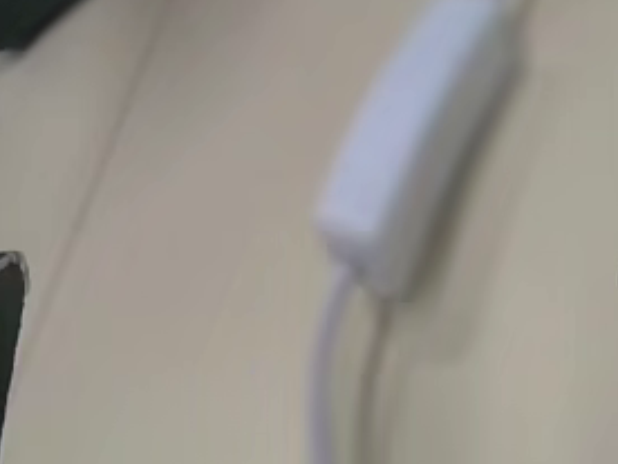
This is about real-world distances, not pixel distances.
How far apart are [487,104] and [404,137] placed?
1.25 inches

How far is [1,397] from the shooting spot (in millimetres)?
93

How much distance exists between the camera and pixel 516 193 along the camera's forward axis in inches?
6.77

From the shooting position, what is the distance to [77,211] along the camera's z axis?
311 mm

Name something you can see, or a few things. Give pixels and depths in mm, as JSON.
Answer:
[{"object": "switch", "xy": [417, 137], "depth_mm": 165}]

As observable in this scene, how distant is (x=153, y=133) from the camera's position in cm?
30.0

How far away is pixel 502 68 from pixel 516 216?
3.5 centimetres

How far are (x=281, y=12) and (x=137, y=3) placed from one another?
112 mm

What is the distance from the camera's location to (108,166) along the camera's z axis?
31.0cm

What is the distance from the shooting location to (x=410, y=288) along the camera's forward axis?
0.178 meters

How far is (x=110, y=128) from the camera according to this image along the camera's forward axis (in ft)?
1.072

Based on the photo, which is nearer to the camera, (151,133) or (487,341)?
(487,341)

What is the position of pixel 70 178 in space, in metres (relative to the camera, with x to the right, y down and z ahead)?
(-0.090, -0.020, 0.329)

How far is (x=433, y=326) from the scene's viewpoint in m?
0.170

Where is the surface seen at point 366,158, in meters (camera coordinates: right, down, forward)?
(0.011, -0.014, 0.168)

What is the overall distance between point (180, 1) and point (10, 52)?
16.6cm
